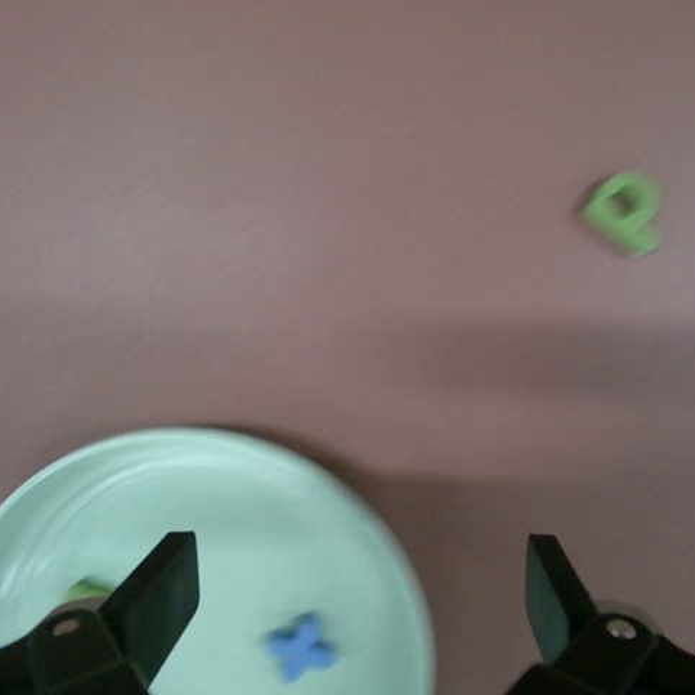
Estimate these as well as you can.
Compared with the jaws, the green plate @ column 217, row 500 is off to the left.
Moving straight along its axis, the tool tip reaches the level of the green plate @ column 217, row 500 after 3.1 in.
